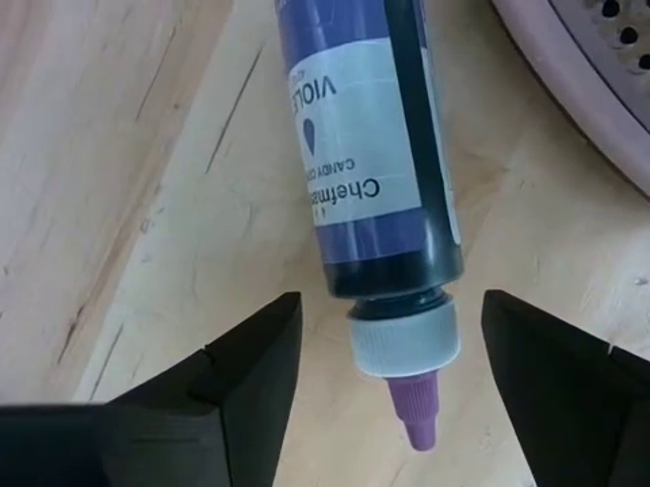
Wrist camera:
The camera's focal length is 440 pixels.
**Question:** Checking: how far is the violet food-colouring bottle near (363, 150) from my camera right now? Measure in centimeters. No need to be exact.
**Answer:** 9 centimeters

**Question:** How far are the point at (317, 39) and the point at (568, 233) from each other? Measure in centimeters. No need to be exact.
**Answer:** 9 centimeters

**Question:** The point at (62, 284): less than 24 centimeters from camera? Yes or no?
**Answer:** yes

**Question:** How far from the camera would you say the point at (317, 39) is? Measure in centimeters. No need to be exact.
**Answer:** 9 centimeters

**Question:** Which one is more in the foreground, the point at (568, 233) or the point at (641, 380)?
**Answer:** the point at (641, 380)

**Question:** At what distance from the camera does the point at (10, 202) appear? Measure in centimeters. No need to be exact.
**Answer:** 13 centimeters

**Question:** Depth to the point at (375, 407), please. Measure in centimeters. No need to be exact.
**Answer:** 13 centimeters

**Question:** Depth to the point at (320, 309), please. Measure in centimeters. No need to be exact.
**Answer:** 13 centimeters

